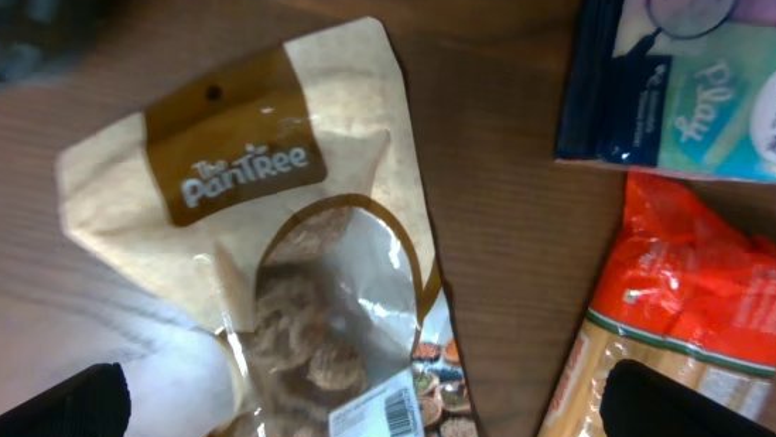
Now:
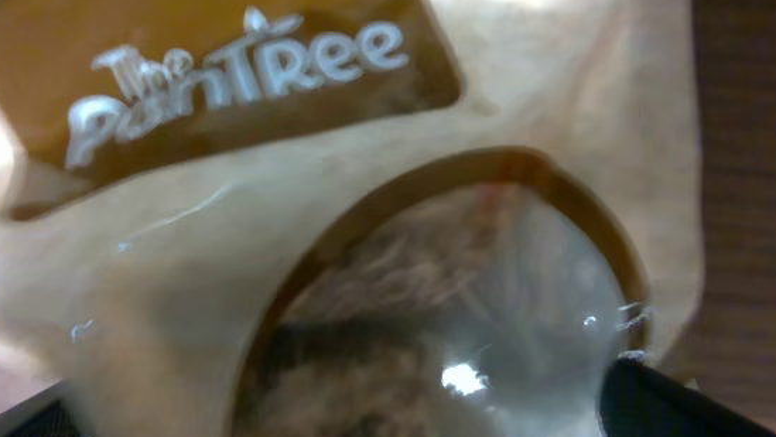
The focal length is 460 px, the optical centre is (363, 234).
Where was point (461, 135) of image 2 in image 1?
[336, 194]
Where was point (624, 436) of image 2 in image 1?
on the gripper
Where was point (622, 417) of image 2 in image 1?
on the gripper
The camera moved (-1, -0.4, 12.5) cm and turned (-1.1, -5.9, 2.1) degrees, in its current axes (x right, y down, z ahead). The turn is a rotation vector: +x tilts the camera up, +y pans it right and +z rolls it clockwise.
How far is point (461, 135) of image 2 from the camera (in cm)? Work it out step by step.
Match in image 1: (336, 194)
Lens distortion: small
Without the rotation = (336, 194) rotated by (1.1, 5.9, -2.1) degrees = (382, 185)
Shift in x = 382 - 461 = -79 px
Pixels from centre = 382 - 363 = 19 px
Depth = (focal length × move right - pixels from centre × move ahead) / shift = (460 × (-1) - 19 × 12.5) / (-79) = (-460 - 237.5) / (-79) = -697.5 / (-79) = 8.8 cm
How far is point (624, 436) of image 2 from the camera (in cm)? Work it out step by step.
Match in image 1: it moves with the camera, so can't triangulate
Estimated depth ≈ 8.1 cm
